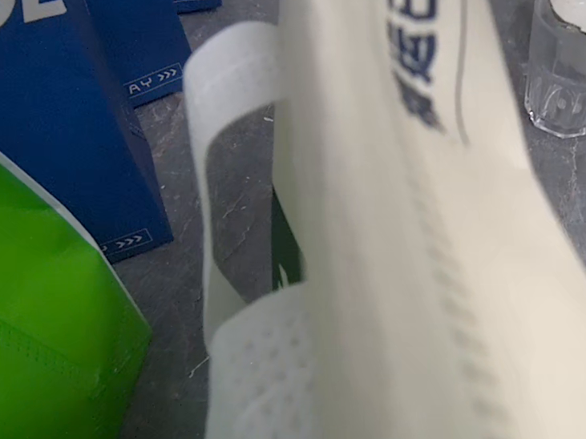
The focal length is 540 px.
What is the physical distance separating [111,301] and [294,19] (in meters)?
0.269

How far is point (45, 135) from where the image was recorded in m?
0.312

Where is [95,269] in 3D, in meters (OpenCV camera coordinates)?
(-0.090, 0.023, 0.291)

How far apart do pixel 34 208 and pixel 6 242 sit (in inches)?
0.63

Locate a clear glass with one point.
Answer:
(583, 59)

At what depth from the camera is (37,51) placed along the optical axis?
286mm

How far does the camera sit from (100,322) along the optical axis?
298 millimetres

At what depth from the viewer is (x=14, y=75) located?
0.288m

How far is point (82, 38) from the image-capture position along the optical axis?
29.5cm

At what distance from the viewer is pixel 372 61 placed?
5.5cm

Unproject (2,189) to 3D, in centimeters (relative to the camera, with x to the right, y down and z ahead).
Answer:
(-10.6, -1.1, 24.0)

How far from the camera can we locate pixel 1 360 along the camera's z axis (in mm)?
243

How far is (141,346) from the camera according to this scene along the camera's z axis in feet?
1.132

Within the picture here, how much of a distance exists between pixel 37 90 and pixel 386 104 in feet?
0.911
